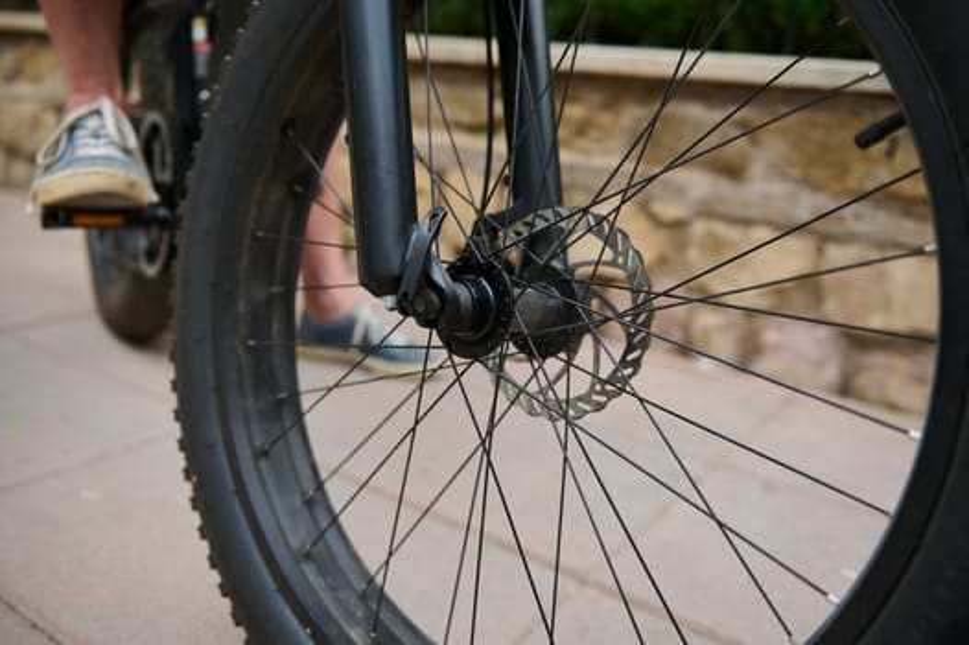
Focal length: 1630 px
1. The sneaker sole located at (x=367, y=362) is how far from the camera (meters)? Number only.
1.97
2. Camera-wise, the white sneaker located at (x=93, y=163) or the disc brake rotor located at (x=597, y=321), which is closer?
disc brake rotor
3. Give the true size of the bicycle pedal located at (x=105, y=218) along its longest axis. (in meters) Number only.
0.14
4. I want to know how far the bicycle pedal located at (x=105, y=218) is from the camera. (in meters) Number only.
1.77
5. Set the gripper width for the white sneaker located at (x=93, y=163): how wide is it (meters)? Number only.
0.11
